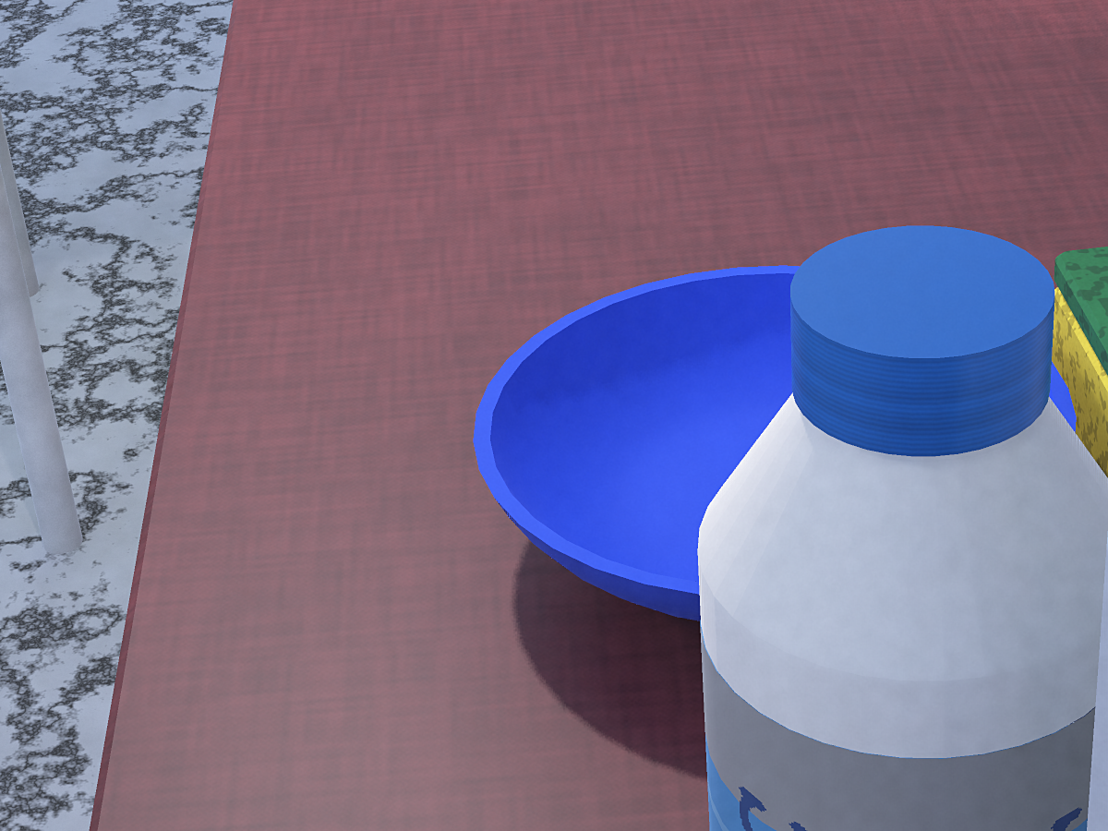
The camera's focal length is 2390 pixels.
| viewer distance to the surface at column 77, row 10 (meters) | 2.513 |
| camera range to the bottle @ column 908, row 559 (meters) | 0.271 |
| camera depth of the surface at column 26, row 102 (meters) | 2.330 |
| lens-to-surface at column 981, row 596 distance (meters) | 0.271 |
| the surface at column 37, row 367 / the bottle @ column 908, row 559 distance (meters) | 1.401 |
